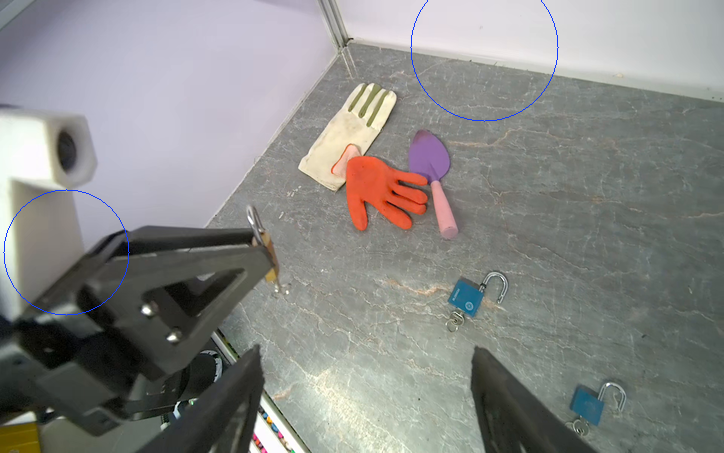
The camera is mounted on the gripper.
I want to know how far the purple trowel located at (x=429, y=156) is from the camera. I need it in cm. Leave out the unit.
47.0

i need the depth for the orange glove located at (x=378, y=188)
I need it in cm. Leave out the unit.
46.2

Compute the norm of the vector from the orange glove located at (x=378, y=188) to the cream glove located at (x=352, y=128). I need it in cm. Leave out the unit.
17.2

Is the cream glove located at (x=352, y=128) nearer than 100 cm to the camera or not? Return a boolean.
True

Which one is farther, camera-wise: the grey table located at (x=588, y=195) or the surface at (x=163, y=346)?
grey table located at (x=588, y=195)

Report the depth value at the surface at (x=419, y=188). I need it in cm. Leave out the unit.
46.1

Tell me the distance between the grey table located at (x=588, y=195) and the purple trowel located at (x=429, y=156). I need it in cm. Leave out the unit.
24.2

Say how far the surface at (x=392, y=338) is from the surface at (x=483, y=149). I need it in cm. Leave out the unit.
33.7

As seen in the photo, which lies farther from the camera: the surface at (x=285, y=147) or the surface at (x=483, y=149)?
surface at (x=285, y=147)

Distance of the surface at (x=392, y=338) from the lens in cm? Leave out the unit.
37.7

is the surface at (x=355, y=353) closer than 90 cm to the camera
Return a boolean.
True

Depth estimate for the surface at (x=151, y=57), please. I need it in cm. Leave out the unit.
45.1

